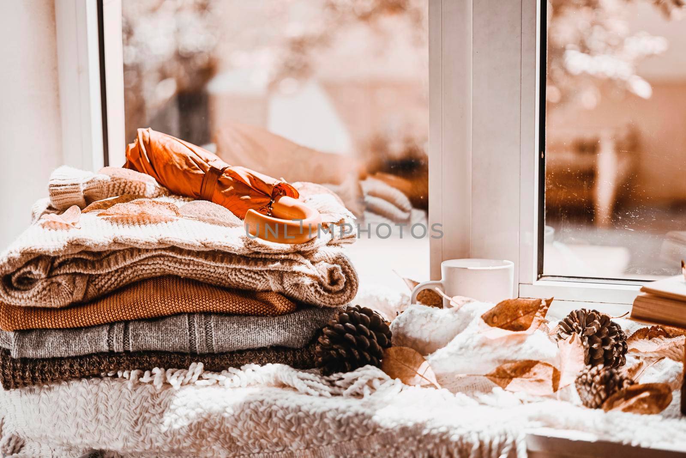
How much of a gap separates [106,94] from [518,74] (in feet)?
2.65

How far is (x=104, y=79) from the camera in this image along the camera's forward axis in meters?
1.08

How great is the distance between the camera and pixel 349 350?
56 centimetres

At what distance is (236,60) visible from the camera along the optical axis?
98 cm

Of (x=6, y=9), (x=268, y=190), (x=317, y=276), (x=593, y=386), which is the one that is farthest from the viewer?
(x=6, y=9)

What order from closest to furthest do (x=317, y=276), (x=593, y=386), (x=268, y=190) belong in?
(x=593, y=386), (x=317, y=276), (x=268, y=190)

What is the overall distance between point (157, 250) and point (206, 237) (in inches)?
2.1

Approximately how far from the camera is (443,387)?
541 mm

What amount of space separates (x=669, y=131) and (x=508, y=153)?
0.23m

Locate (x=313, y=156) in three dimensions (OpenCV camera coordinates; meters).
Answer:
(-0.06, -0.13, 0.97)

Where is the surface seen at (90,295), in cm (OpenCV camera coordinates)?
(-27, 7, 56)

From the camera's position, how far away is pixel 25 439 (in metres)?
0.59

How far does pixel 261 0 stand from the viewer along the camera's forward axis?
0.96m

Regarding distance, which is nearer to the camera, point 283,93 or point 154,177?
point 154,177

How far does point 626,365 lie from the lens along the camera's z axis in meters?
0.59

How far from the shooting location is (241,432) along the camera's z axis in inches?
19.5

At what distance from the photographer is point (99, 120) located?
42.5 inches

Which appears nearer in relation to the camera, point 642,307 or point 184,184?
point 642,307

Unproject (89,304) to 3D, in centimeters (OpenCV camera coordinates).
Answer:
(-27, 8, 56)

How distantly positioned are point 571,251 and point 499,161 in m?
0.19

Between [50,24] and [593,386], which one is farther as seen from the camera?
[50,24]

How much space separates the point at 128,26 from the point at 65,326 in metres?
0.73

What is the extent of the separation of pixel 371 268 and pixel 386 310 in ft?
0.64
